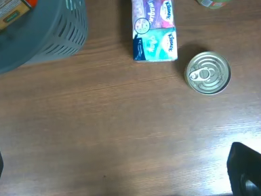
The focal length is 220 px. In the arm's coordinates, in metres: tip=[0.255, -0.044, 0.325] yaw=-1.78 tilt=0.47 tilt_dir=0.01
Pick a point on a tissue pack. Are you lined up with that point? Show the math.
Tissue pack: pixel (153, 6)
Going straight down, the gripper lands at: (135, 95)
Offset right in the image ≈ 0.030 m
Offset up in the image ≈ 0.156 m
Image right, in the arm's axes = (cos(yaw), sin(yaw)) = (cos(-1.78), sin(-1.78)) = (-0.208, -0.978)
Image up, in the arm's axes = (-sin(yaw), cos(yaw)) = (0.978, -0.208)
Move = offset right × image right + offset up × image up = 0.030 × (-0.208, -0.978) + 0.156 × (0.978, -0.208) = (0.146, -0.062) m
Goal = tip + move = (0.255, -0.044) + (0.146, -0.062) = (0.401, -0.106) m
Distance to move = √(0.146² + (-0.062)²) = 0.159 m
Lined up (within 0.02 m)? 0.159 ≥ 0.02, so no
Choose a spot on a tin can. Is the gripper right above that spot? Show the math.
Tin can: pixel (207, 72)
Going straight down, the gripper lands at: (135, 95)
Offset right in the image ≈ 0.126 m
Offset up in the image ≈ 0.045 m
Image right, in the arm's axes = (cos(yaw), sin(yaw)) = (cos(-1.78), sin(-1.78)) = (-0.208, -0.978)
Image up, in the arm's axes = (-sin(yaw), cos(yaw)) = (0.978, -0.208)
Move = offset right × image right + offset up × image up = 0.126 × (-0.208, -0.978) + 0.045 × (0.978, -0.208) = (0.018, -0.133) m
Goal = tip + move = (0.255, -0.044) + (0.018, -0.133) = (0.273, -0.177) m
Distance to move = √(0.018² + (-0.133)²) = 0.134 m
Lined up (within 0.02 m)? 0.134 ≥ 0.02, so no
